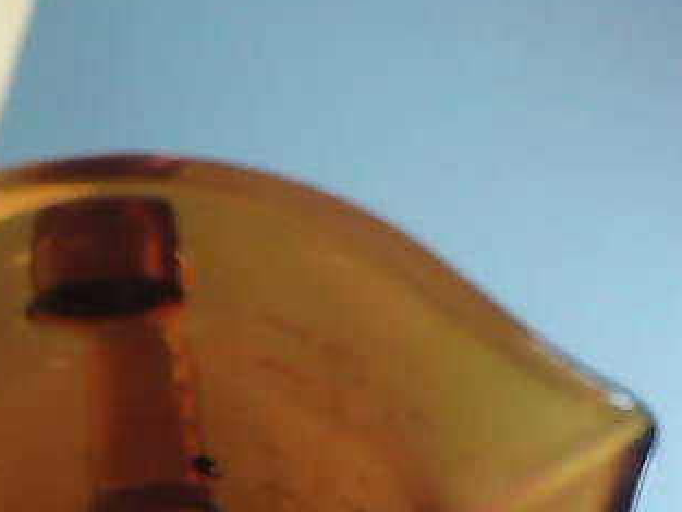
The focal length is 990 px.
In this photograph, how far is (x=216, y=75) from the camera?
212.9 cm

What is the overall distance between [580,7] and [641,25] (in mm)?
130

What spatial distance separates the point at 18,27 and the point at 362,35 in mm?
1437

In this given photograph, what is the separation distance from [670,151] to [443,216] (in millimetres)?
451

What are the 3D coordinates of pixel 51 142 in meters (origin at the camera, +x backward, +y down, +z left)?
(-2.073, -0.242, 0.621)

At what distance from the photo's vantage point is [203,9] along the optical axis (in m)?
2.24

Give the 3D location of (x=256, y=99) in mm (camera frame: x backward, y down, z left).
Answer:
(-2087, -334, 180)

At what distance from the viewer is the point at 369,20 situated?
217.4 centimetres

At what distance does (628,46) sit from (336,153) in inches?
25.44

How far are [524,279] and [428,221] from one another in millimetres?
210

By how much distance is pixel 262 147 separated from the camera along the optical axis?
6.633 feet

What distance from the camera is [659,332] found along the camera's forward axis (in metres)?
1.76

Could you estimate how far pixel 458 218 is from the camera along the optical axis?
6.232 feet

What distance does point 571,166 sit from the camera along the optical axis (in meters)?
1.94

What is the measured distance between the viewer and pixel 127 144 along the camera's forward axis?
2050 millimetres

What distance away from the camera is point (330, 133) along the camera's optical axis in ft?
6.64

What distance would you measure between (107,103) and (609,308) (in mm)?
1111

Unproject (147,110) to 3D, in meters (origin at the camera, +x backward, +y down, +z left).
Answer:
(-2.095, -0.314, 0.417)
